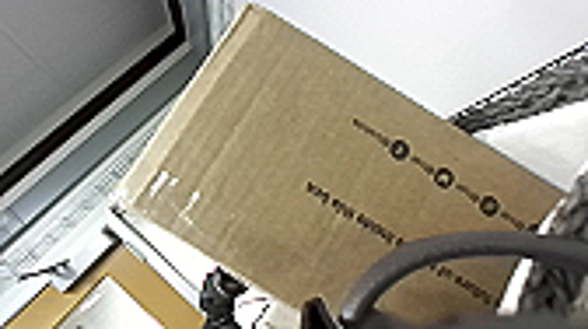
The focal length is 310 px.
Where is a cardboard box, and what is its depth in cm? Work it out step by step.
Position in the image: (302, 173)
Edge pixels: (277, 293), (398, 96)
Span in pixels = sqrt((398 - 277)^2 + (293 - 96)^2) = 231 px
True span ≈ 11.4 cm
Depth = focal length * true span / span in pixels = 310 * 11.4 / 231 = 15.3 cm
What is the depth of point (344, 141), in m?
0.149
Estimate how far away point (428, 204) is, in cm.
15.1
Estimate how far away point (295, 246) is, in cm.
14.4
